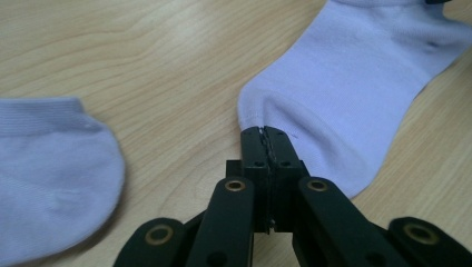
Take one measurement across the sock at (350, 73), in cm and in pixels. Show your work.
Actual span ≈ 8.1 cm
Edges: (301, 37), (404, 112)
Apparent span = √((404 - 301)² + (112 - 37)²) = 127 px
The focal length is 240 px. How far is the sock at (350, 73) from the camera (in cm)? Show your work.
Distance = focal length · actual span / apparent span = 240 · 8.1 / 127 = 15.3 cm
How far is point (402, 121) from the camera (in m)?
0.139
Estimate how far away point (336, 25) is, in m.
0.170
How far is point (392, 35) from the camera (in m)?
0.171
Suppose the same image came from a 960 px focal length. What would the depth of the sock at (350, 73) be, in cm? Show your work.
Distance = focal length · actual span / apparent span = 960 · 8.1 / 127 = 61.2 cm
